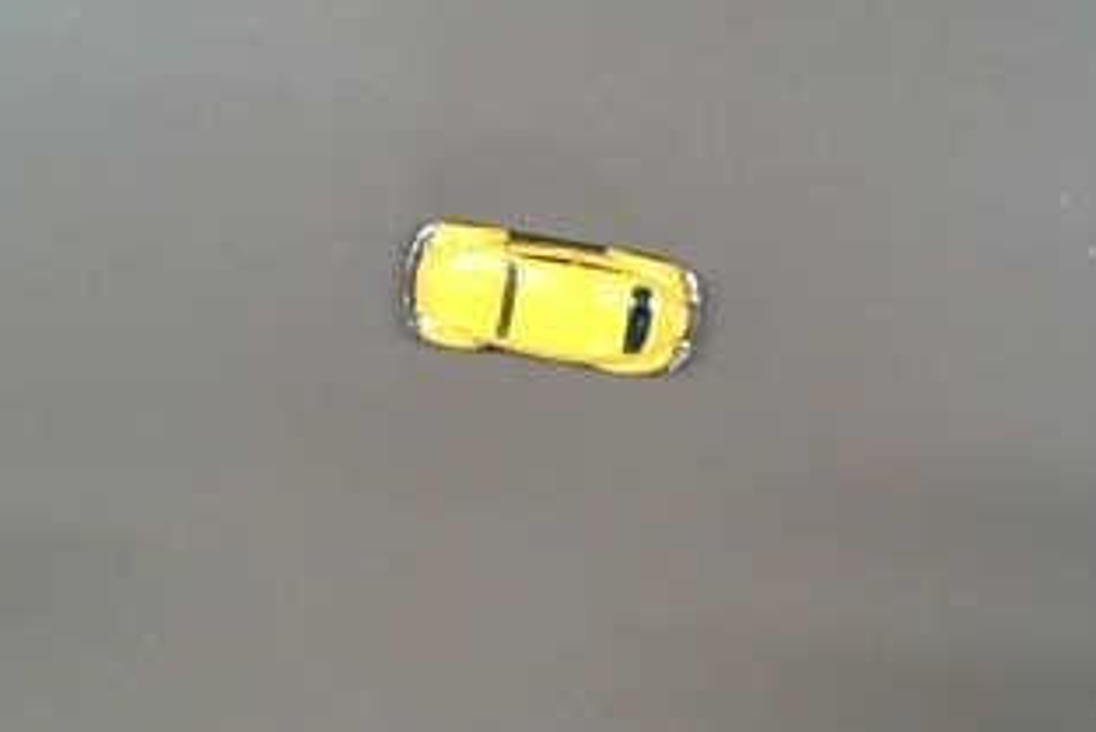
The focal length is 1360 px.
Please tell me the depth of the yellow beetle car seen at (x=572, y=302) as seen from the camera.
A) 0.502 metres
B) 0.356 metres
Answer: A) 0.502 metres
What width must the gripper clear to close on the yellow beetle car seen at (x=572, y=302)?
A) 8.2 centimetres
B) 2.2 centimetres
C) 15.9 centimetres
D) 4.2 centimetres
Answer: D) 4.2 centimetres
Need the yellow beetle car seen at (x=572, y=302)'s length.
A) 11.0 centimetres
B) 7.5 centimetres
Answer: A) 11.0 centimetres
